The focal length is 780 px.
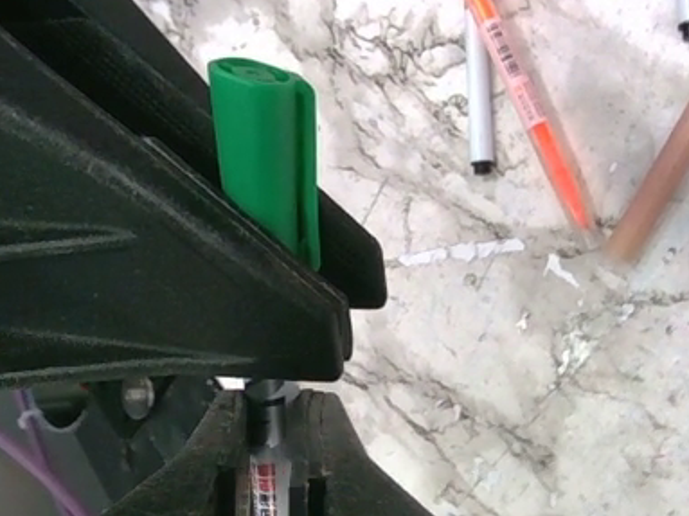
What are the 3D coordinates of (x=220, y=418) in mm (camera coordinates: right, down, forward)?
(-20, 26, 123)

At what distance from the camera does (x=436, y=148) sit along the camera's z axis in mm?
358

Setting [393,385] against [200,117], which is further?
[393,385]

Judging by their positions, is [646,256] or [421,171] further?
[421,171]

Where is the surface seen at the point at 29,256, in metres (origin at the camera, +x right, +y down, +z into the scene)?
(-0.048, 0.000, 0.117)

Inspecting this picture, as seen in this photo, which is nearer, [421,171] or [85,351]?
[85,351]

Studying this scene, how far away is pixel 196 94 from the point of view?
0.416 feet

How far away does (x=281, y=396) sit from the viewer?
12.8 centimetres

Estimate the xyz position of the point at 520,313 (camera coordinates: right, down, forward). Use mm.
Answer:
(73, 24, 327)

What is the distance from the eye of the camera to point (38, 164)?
11.3cm

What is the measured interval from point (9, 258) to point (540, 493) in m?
0.26

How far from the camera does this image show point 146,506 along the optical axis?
0.09 meters

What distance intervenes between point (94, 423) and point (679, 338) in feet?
1.23

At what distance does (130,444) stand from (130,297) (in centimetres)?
39.2

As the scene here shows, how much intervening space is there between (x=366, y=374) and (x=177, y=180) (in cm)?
27.4

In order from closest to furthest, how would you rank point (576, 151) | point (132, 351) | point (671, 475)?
point (132, 351) → point (671, 475) → point (576, 151)

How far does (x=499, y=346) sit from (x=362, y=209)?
9.7 centimetres

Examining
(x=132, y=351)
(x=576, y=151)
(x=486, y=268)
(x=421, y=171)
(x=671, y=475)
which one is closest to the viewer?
(x=132, y=351)

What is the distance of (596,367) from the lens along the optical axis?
1.002ft

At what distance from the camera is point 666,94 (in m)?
0.30

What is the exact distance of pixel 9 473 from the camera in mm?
576

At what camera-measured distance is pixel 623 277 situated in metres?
0.30

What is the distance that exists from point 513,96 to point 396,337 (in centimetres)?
12.0
